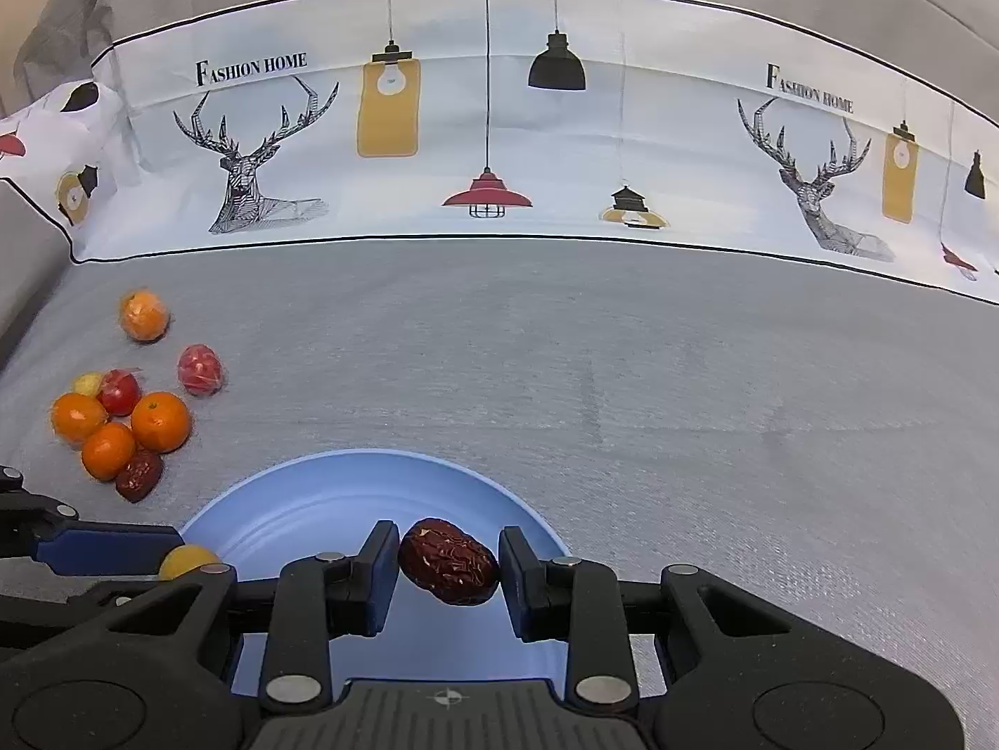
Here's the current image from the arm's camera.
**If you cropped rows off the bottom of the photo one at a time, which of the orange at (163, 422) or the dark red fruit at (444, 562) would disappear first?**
the dark red fruit

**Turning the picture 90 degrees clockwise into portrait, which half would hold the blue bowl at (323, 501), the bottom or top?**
top

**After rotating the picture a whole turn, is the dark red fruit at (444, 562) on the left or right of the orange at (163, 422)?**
right

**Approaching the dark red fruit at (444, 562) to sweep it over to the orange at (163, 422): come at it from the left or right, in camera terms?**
right

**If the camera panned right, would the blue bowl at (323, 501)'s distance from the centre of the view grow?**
yes

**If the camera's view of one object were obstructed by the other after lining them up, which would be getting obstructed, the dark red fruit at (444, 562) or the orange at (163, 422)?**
the orange

